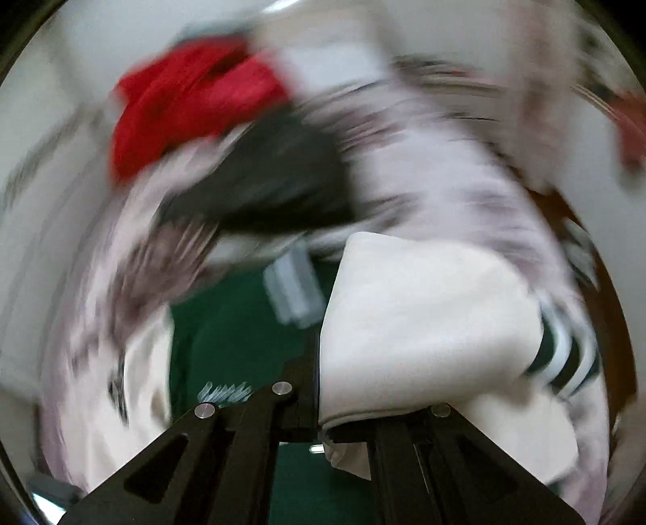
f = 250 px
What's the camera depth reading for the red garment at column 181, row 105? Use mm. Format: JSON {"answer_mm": 634}
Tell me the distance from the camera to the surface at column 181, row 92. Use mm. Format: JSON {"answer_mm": 604}
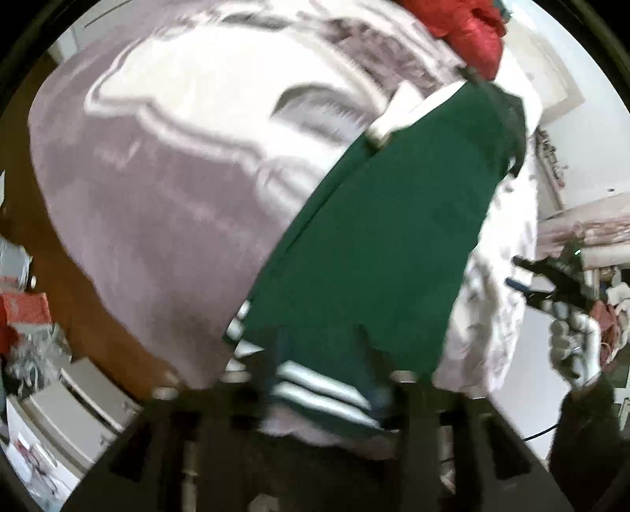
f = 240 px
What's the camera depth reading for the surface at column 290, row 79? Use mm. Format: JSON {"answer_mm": 307}
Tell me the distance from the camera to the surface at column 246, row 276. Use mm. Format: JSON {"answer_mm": 268}
